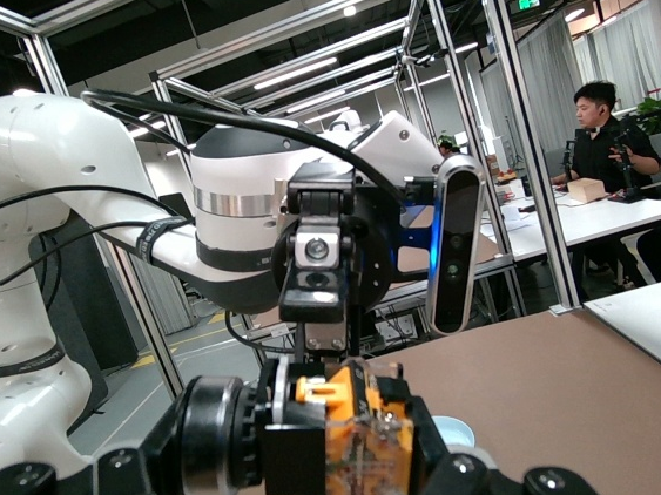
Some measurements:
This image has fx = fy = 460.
[INFO] measured distance the switch at <362, 441> to pixel <616, 212>: 230.9cm.
[INFO] pixel <208, 494> depth (from camera): 12.7cm.
[INFO] larger camera distance the switch at <362, 441> or pixel <218, 279>: Pixel <218, 279>.
[INFO] pixel <510, 451>-pixel <433, 2> closer to camera: Pixel <510, 451>.
[INFO] spatial distance pixel <433, 2> to pixel <510, 451>: 159.9cm.
[INFO] spatial distance pixel <208, 494> to pixel <218, 279>: 22.1cm.
[INFO] proximity winner pixel <616, 212> vs pixel <240, 257>: Pixel <240, 257>.
[INFO] pixel <443, 173> camera range: 23.2cm.
